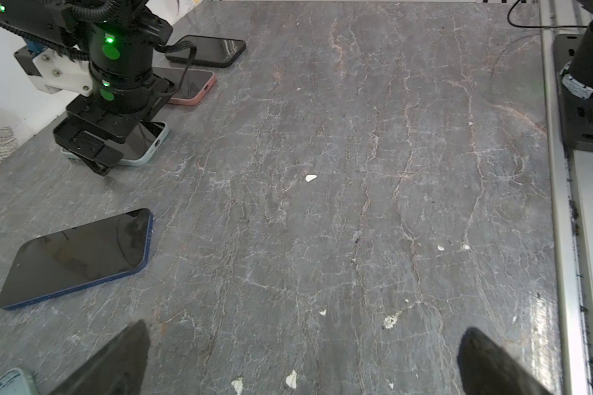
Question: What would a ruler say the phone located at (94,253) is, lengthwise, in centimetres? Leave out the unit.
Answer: 15.1

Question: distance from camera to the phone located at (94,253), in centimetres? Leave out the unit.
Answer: 32.4

